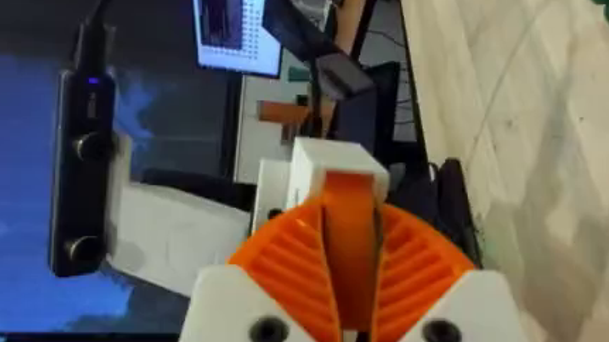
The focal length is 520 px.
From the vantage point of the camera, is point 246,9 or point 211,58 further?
point 211,58

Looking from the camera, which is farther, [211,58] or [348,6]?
[211,58]

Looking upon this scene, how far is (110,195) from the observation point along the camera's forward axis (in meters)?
0.327

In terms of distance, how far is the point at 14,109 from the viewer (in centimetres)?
230.6

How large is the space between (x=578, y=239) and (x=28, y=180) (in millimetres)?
2318

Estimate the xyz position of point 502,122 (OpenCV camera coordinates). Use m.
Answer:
(0.162, -0.040, 0.415)

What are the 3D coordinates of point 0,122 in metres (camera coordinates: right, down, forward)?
(-1.268, -0.201, 2.280)

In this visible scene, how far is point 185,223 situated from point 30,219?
7.031 feet

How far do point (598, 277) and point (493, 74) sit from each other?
0.214 m

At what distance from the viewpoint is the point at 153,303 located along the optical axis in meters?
2.143

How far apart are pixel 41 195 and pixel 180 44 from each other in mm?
968

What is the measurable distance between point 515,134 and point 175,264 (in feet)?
0.874

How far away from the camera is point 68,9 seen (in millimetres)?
2500

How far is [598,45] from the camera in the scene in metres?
0.306

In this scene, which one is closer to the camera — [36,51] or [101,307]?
[101,307]

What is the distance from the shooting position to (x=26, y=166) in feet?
7.347

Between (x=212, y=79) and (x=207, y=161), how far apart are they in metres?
0.425

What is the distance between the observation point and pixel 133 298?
7.012 ft

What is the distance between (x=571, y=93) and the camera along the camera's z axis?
0.326m

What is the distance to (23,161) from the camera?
2.245 metres

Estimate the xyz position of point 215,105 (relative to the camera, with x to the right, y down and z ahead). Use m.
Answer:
(-0.429, -0.318, 2.576)

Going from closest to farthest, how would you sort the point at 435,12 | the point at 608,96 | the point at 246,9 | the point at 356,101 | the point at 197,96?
the point at 608,96 → the point at 435,12 → the point at 356,101 → the point at 246,9 → the point at 197,96

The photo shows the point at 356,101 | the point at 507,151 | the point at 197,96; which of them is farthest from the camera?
the point at 197,96
